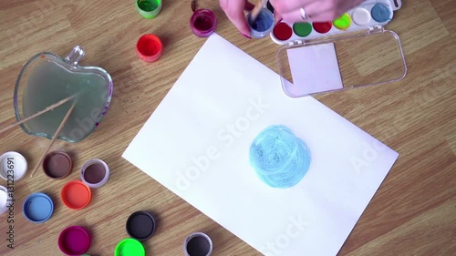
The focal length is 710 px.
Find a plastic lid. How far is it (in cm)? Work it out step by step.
Position in the image: (37, 208)
Opposite edges: (24, 213), (53, 202)
Apparent span = √((53 - 24)² + (213 - 202)²) = 31 px
True span ≈ 4.0 cm
Depth = focal length × true span / apparent span = 710 × 4.0 / 31 = 91.6 cm
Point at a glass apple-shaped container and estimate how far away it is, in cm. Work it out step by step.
Position in the image: (58, 87)
Opposite edges: (14, 95), (111, 96)
Apparent span = √((111 - 14)² + (96 - 95)²) = 97 px
True span ≈ 12.8 cm
Depth = focal length × true span / apparent span = 710 × 12.8 / 97 = 93.7 cm
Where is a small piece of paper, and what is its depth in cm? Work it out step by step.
Position in the image: (315, 68)
Opposite edges: (286, 53), (342, 84)
Apparent span = √((342 - 286)² + (84 - 53)²) = 64 px
True span ≈ 8.7 cm
Depth = focal length × true span / apparent span = 710 × 8.7 / 64 = 96.5 cm
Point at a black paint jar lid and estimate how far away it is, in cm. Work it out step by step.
Position in the image: (140, 225)
Opposite edges: (138, 240), (143, 211)
Apparent span = √((143 - 138)² + (240 - 211)²) = 29 px
True span ≈ 3.7 cm
Depth = focal length × true span / apparent span = 710 × 3.7 / 29 = 90.6 cm
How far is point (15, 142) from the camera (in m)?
0.921
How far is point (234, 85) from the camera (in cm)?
95.7
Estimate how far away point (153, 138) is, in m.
0.936
